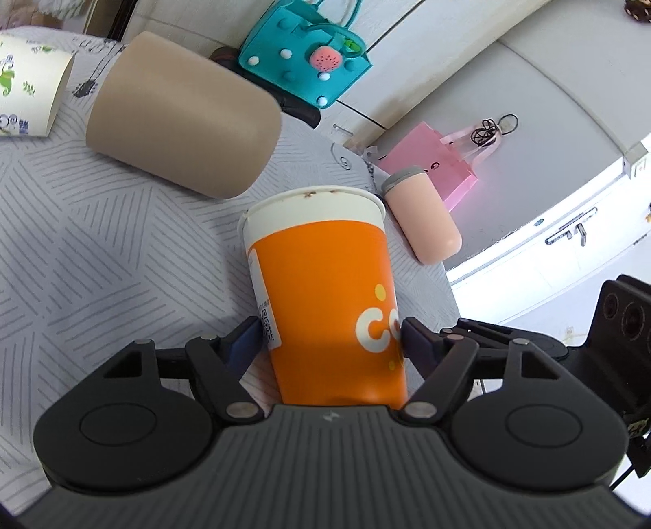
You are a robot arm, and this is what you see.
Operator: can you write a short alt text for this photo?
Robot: a black robot gripper closes around an orange paper cup on a patterned tablecloth, with other cups and small bags nearby.
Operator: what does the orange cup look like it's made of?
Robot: it looks like it's made of paper.
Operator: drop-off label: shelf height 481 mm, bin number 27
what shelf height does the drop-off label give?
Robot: the label gives a shelf height of 481 mm.
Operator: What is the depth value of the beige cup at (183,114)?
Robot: 125 mm.
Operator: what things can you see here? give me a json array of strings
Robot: ["orange and white paper cup", "beige cup", "white printed paper cup", "pink container with a grey top", "teal bag", "pink bag", "patterned tablecloth", "black gripper"]
